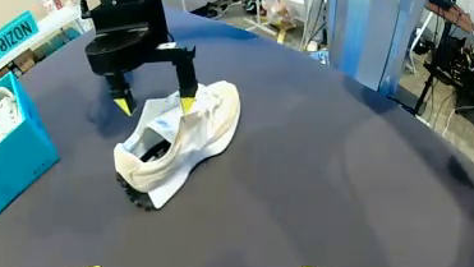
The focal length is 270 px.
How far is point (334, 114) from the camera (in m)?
0.507
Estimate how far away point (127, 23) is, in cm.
25.4
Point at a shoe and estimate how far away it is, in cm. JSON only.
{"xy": [159, 164], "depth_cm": 40.1}
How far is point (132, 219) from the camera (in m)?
0.448
